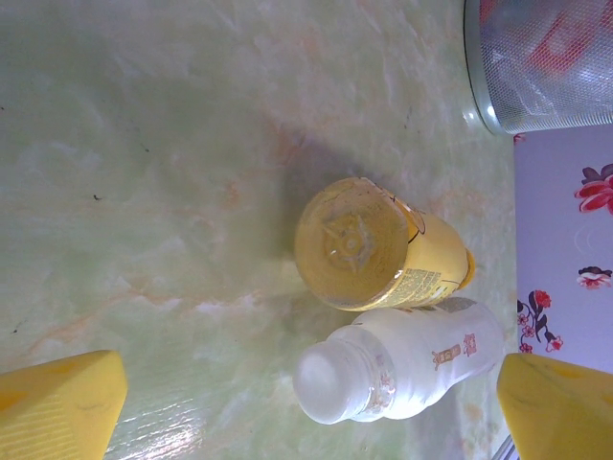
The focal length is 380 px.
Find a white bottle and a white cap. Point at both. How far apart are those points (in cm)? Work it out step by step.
White bottle: pixel (388, 364), depth ≈ 19.9 cm
White cap: pixel (330, 376), depth ≈ 18.8 cm
Gap in the image plane ≈ 3.1 cm
Depth gap = 19.9 - 18.8 = 1.1 cm
Distance = √(gap in the image plane² + depth gap²) = √(3.1² + 1.1²) = 3.3 cm
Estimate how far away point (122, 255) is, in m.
0.15
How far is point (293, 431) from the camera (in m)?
0.22
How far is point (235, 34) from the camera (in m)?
0.20
